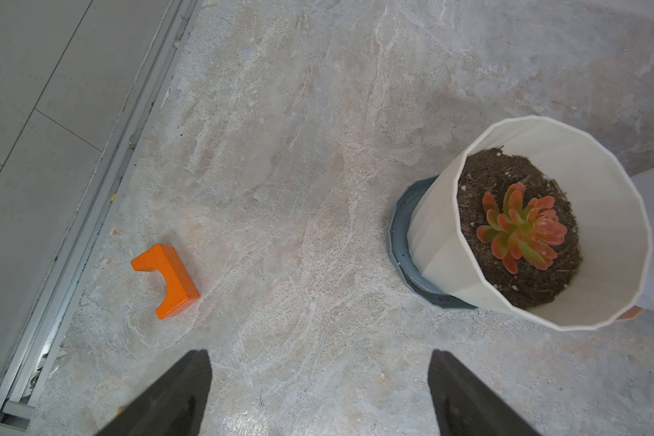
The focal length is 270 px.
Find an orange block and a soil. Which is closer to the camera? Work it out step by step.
Orange block: at (160, 259), depth ≈ 25.5 cm
Soil: at (495, 170), depth ≈ 23.0 cm
Comparison: 23.0 < 25.5
Closer to the camera: soil
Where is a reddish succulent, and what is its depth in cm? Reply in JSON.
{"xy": [521, 232], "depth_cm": 20.3}
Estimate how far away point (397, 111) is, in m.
0.337
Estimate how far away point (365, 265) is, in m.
0.291
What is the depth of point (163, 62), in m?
0.345
